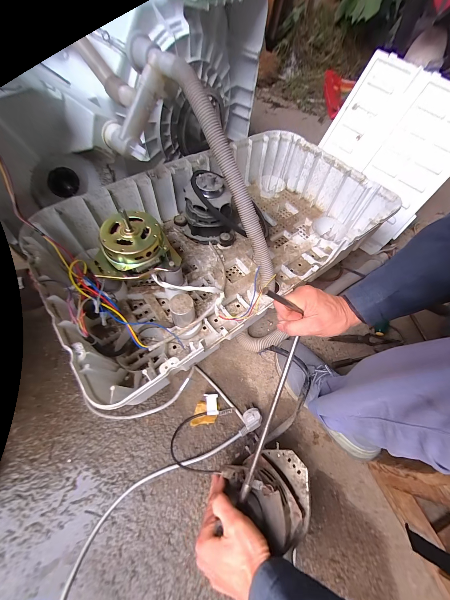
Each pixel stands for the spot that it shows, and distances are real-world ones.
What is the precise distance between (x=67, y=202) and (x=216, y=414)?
21.53 inches

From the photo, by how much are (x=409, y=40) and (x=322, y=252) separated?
722mm

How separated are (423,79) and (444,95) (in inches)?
2.56

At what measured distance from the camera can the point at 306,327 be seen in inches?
12.71

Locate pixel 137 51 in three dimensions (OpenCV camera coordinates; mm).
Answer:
(-156, -442, 401)

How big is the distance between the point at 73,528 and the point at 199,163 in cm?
80.8

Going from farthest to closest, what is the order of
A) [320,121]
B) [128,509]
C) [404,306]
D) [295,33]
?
1. [295,33]
2. [320,121]
3. [128,509]
4. [404,306]

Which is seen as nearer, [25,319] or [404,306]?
[404,306]

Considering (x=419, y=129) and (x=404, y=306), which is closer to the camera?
(x=404, y=306)

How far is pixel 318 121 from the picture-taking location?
1.122m

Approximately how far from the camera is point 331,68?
4.024ft

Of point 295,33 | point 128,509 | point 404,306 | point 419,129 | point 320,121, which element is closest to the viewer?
point 404,306

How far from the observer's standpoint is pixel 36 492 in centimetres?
40.5

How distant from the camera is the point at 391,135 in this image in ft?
2.061

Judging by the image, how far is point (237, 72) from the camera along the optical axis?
63.9 cm

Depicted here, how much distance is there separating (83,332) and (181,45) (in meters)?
0.671

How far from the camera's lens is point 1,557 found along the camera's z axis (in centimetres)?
36.5

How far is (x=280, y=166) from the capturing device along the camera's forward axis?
74.3cm

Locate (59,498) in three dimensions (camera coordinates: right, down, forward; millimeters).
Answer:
(-296, 356, 403)

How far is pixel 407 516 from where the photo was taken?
1.338 ft

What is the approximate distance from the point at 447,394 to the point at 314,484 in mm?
400

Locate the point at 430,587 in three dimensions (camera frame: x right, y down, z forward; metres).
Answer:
(0.352, 0.492, 0.385)

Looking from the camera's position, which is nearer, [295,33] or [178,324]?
[178,324]
